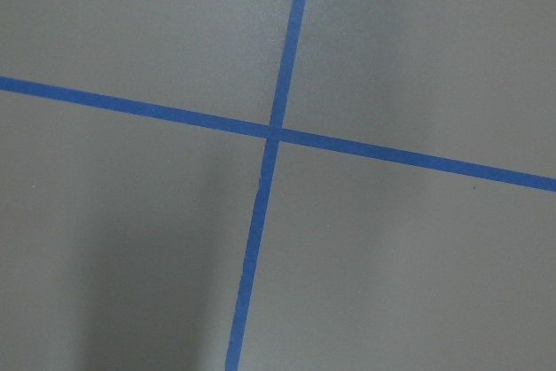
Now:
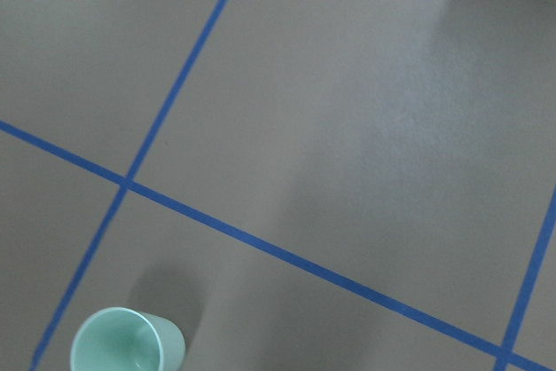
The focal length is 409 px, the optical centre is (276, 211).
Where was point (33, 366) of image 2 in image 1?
out of view
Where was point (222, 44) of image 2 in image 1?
out of view
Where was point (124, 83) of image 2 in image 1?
out of view
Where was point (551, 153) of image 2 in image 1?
out of view
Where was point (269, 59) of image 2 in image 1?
out of view
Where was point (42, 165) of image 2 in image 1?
out of view
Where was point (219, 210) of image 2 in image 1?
out of view
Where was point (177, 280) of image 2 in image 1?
out of view
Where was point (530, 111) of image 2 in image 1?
out of view
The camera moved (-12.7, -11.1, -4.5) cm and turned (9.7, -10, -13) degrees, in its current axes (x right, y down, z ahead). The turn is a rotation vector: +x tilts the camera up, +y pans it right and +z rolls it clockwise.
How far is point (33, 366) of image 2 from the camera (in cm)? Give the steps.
Match in image 1: out of view, so can't triangulate
Depth: about 39.7 cm
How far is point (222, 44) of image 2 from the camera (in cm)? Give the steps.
Match in image 1: out of view, so can't triangulate
Depth: about 44.3 cm
